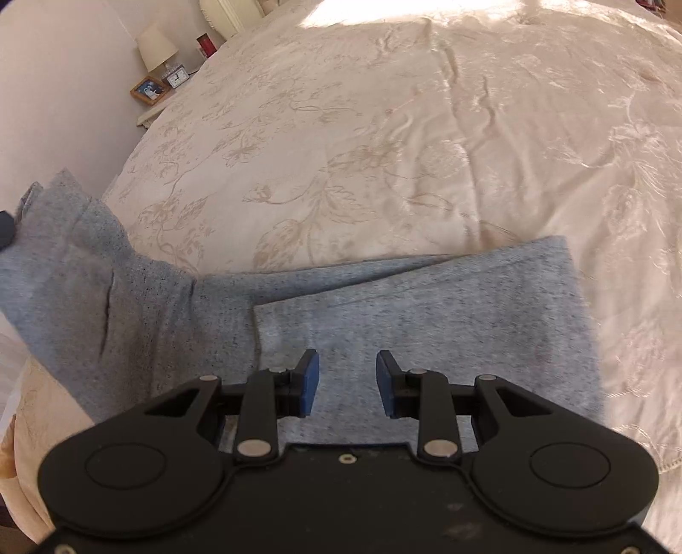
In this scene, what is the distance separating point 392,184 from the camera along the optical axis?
28.2 centimetres

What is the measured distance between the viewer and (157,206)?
419 mm

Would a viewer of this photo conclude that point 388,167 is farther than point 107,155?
No

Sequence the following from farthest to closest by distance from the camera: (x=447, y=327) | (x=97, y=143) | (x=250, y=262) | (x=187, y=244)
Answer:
1. (x=97, y=143)
2. (x=187, y=244)
3. (x=250, y=262)
4. (x=447, y=327)

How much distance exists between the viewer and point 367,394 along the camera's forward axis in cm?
19.4

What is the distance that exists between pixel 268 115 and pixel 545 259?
0.45m

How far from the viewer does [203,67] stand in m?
0.95

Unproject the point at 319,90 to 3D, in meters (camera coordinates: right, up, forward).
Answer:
(-0.050, 0.302, 0.449)

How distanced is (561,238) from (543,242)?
0.055 feet

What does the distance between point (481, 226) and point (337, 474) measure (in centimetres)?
22.3

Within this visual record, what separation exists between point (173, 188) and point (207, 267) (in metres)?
0.23

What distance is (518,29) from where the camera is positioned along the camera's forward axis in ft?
1.36

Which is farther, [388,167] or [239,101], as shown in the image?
[239,101]

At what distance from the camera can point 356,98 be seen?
1.293ft

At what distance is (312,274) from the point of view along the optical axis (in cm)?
25.1

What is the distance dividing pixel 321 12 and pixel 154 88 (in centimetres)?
108.3

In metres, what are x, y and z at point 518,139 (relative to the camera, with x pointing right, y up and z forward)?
(0.168, 0.138, 0.264)

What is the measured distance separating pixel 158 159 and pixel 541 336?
0.70 meters

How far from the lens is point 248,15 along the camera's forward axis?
1074 mm

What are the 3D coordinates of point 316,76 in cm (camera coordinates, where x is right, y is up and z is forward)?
(-6.1, 36.3, 49.0)

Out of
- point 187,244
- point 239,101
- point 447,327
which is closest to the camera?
point 447,327

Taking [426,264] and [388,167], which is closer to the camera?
[426,264]

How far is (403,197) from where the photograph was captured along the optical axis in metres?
0.27
